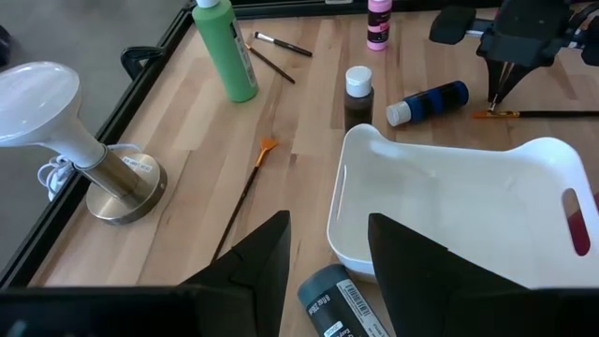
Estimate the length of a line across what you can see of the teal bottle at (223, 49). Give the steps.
True span ≈ 4.8 cm
Endpoints: (209, 54), (244, 42)
Span in pixels = √((244 − 209)² + (54 − 42)²) = 37 px
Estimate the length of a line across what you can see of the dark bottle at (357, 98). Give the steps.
True span ≈ 3.0 cm
Endpoints: (344, 98), (372, 98)
Span in pixels = 372 − 344 = 28 px
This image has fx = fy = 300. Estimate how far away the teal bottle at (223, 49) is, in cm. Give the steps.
Distance = focal length × true span ÷ span in pixels = 300 × 4.8 ÷ 37 = 38.9 cm
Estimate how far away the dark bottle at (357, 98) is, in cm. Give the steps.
Distance = focal length × true span ÷ span in pixels = 300 × 3.0 ÷ 28 = 32.1 cm
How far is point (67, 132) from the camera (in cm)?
27.9
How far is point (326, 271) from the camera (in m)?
0.258
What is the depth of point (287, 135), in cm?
41.2
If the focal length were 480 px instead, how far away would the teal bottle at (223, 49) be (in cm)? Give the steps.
Distance = focal length × true span ÷ span in pixels = 480 × 4.8 ÷ 37 = 62.3 cm
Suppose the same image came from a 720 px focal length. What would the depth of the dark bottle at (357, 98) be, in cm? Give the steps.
Distance = focal length × true span ÷ span in pixels = 720 × 3.0 ÷ 28 = 77.1 cm
